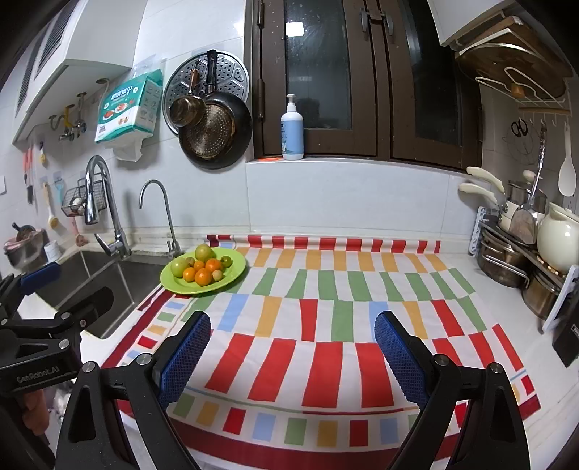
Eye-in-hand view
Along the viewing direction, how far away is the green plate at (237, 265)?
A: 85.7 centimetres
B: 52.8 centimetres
B

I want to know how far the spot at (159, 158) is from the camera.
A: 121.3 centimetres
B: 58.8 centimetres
B

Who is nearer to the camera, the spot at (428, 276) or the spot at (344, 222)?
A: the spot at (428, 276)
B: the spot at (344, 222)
A

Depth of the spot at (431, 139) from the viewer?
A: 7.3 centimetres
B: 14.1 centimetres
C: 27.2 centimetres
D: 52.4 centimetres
D

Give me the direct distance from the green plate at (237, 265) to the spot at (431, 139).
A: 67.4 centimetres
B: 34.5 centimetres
A

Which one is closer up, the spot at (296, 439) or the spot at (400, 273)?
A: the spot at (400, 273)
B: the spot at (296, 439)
B

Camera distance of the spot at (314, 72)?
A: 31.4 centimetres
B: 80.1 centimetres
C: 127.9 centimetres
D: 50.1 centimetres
D

